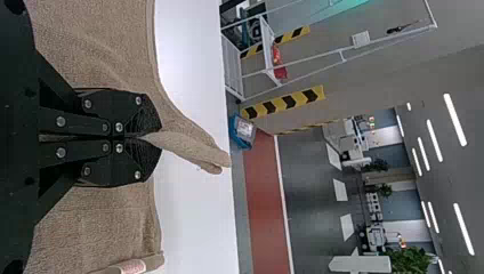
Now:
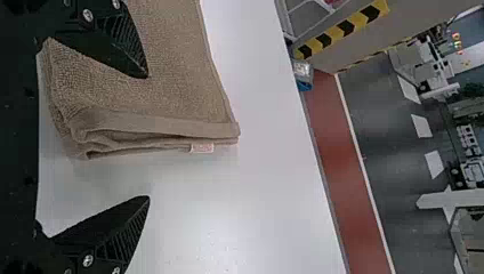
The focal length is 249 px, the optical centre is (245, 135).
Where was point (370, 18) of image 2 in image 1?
[309, 100]
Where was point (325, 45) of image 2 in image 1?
[270, 111]
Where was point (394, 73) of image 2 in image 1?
[324, 141]
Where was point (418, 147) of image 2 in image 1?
[335, 210]
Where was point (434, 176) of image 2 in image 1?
[345, 238]
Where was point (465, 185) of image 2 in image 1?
[368, 248]
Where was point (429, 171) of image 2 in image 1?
[342, 233]
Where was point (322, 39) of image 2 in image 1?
[268, 106]
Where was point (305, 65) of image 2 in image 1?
[249, 125]
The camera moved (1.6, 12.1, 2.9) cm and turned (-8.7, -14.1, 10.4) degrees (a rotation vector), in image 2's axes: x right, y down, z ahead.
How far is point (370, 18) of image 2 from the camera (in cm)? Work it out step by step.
In image 1: (309, 100)
Lens distortion: small
Without the rotation = (309, 100) rotated by (8.7, 14.1, -10.4) degrees = (372, 36)
Disparity in y = 36 - 18 = 18 px
Pixels from centre = 36 - 135 = -99 px
Depth = (focal length · move down - pixels from centre · move ahead) / disparity = (249 · 12.1 - (-99) · 2.9) / 18 = (3012.9 - (-287.1)) / 18 = 3300 / 18 = 183.3 cm
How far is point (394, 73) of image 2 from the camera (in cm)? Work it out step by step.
In image 1: (324, 141)
Lens distortion: small
Without the rotation = (324, 141) rotated by (8.7, 14.1, -10.4) degrees = (396, 79)
Disparity in y = 79 - 73 = 6 px, too small to triangulate
Depth ≈ 554.3 cm
